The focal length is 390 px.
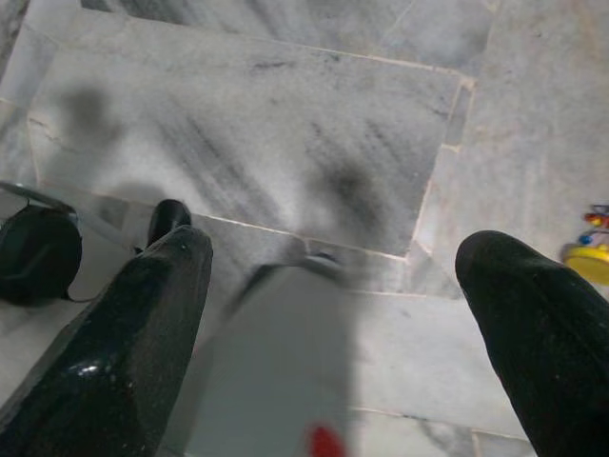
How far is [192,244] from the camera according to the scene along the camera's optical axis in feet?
0.295

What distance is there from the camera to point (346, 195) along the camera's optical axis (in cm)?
63.9

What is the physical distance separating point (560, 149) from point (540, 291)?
681 mm

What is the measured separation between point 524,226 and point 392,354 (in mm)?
297

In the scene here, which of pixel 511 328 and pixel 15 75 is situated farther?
pixel 15 75

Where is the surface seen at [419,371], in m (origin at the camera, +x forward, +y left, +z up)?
(0.629, -0.184, -0.237)

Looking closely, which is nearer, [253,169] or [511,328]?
[511,328]

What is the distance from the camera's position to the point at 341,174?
0.641 metres

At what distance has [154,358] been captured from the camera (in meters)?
0.066

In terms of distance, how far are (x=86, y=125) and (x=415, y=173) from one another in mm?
569

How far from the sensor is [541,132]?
62.7cm

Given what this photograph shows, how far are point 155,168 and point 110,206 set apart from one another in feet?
0.329

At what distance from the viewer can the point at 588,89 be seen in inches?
24.67

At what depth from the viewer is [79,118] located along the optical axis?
0.675m

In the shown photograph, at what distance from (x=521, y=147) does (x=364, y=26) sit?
1.066 feet

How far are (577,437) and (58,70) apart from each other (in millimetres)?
840

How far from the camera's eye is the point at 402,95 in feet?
2.097

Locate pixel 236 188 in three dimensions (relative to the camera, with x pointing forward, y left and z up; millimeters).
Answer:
(651, 116, 62)

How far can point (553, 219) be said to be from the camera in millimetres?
622

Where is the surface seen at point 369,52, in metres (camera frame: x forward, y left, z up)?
(0.644, -0.106, 0.286)

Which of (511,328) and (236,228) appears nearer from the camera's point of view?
(511,328)
